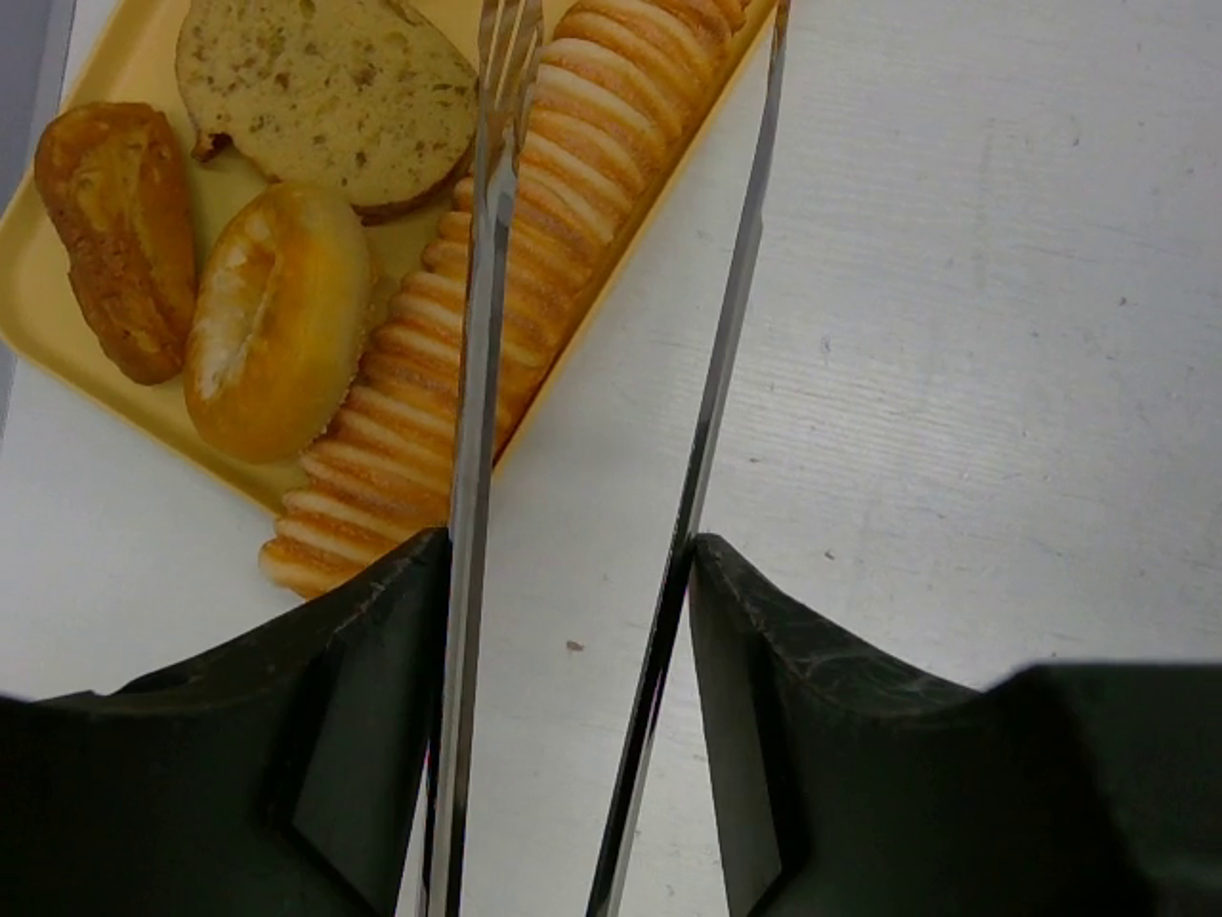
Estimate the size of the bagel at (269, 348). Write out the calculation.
Actual size: about 9.5 cm
Edge pixels: (233, 454), (325, 189)
Size in the image = sqrt((325 - 233)^2 + (454 - 189)^2) = 281 px
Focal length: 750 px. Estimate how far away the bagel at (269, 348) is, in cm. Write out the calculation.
Distance from the camera = focal length * actual size / size in the image = 750 * 9.5 / 281 = 25.4 cm
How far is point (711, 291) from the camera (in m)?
0.291
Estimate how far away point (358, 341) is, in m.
0.249
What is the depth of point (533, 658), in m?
0.300
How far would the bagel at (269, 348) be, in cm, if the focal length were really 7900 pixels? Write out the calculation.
Distance from the camera = focal length * actual size / size in the image = 7900 * 9.5 / 281 = 267.1 cm
